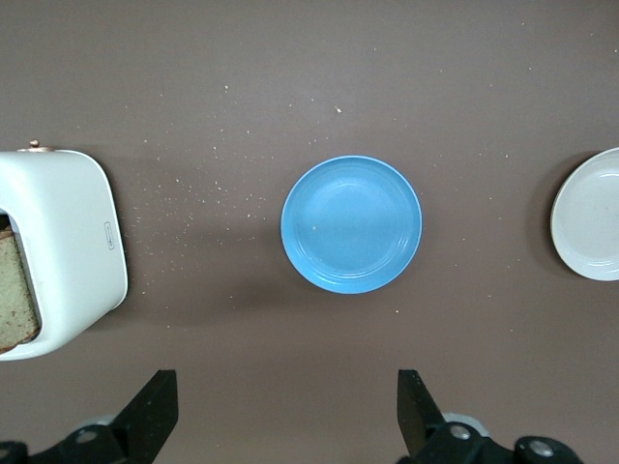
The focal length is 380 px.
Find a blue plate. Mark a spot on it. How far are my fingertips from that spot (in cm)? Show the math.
Where the fingertips would meet: at (289, 377), depth ≈ 16.4 cm
Blue plate: at (351, 217), depth ≈ 54.0 cm
Ahead = object depth − fingertip depth = 54.0 − 16.4 = 37.6 cm
Right of the fingertips ≈ 6.6 cm
Down from the fingertips ≈ -9.0 cm
Total distance = √(ahead² + right² + down²) = √(37.6² + 6.6² + (-9.0)²) = 39.2 cm
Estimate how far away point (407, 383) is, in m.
0.137
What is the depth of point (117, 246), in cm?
51.5
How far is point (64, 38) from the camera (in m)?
0.482
